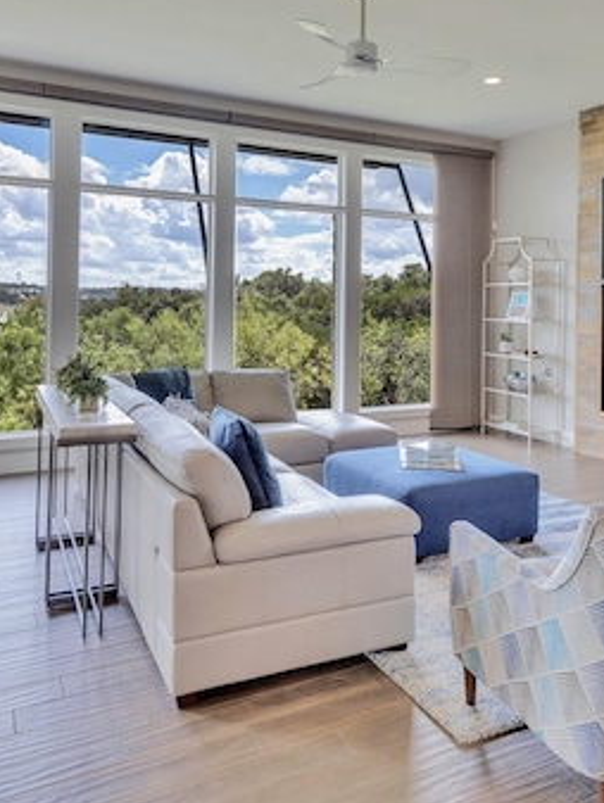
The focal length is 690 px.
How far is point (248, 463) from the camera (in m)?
2.549
